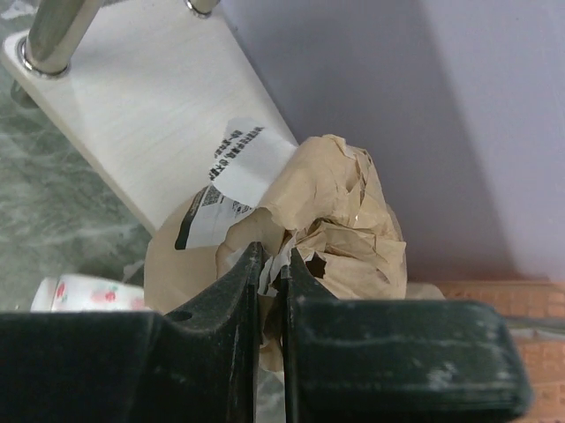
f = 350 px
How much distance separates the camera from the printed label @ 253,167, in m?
The depth is 0.154m.
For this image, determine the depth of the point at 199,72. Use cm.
Roughly 32.6cm.
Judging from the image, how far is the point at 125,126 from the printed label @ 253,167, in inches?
Close to 6.6in.
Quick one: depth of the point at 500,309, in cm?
I'd say 45.9cm.
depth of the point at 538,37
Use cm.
About 32.0cm.
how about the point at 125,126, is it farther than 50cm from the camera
No.
